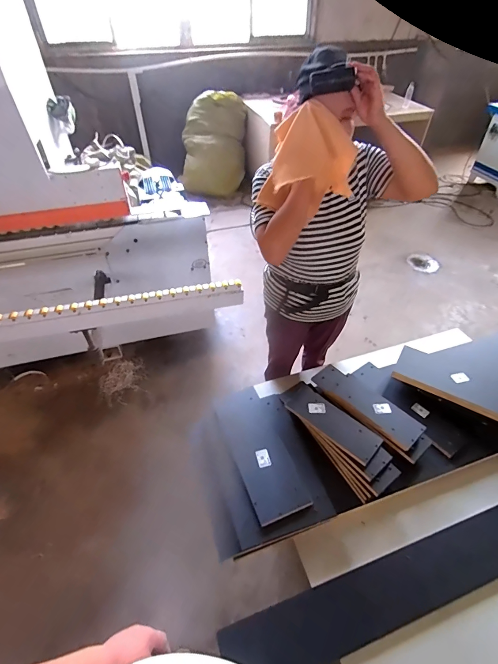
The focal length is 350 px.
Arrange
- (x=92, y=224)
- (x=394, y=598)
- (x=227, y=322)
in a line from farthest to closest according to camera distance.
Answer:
(x=227, y=322) → (x=92, y=224) → (x=394, y=598)

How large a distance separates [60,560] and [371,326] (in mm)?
2173

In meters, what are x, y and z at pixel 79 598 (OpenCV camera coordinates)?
(-0.634, 0.996, 1.300)

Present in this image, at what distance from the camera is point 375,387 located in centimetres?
147.9

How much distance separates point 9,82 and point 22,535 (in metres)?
1.807

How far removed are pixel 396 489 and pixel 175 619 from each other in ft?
2.866

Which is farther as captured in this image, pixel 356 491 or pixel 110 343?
pixel 110 343

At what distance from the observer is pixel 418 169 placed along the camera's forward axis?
1002 mm

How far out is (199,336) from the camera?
94.72 inches

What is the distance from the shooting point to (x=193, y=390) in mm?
2012

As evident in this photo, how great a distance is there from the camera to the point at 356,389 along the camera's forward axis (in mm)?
1404

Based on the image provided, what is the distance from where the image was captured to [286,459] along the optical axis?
1.244 metres

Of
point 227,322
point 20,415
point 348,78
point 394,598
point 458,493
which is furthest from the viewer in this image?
point 227,322

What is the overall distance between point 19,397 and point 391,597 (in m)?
2.123

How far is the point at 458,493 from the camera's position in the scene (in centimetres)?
120.2

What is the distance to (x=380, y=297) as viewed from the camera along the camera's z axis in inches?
104.71

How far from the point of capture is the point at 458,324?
2.552 metres

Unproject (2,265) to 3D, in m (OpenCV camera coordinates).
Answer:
(-1.210, -0.327, 1.712)

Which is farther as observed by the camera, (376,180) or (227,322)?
(227,322)

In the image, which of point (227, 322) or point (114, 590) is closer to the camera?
point (114, 590)

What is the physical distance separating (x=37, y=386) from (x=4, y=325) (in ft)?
3.447

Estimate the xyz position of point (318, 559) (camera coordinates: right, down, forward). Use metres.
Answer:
(0.224, 0.729, 1.117)

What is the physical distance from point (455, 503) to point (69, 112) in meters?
2.445
